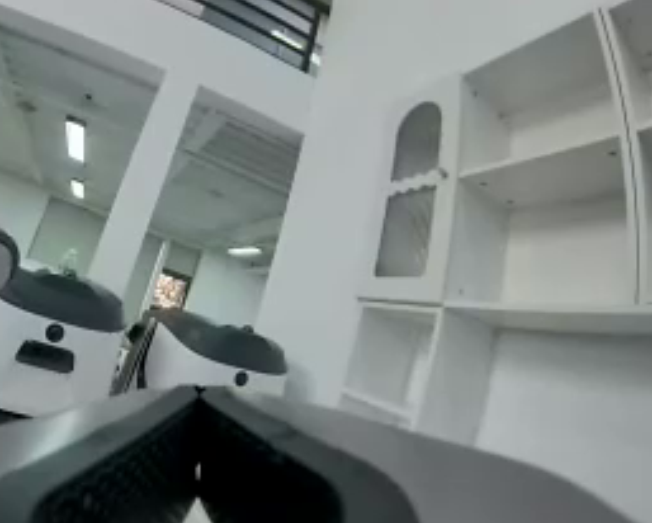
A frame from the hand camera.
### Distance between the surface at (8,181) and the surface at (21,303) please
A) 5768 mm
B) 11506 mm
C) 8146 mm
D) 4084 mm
A) 5768 mm

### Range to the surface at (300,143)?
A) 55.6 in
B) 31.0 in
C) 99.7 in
C) 99.7 in

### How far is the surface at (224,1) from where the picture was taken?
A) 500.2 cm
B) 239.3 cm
B) 239.3 cm

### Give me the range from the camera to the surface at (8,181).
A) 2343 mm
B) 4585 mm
B) 4585 mm

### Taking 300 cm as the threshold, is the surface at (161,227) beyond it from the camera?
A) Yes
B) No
A) Yes

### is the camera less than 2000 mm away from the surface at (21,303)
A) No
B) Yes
B) Yes

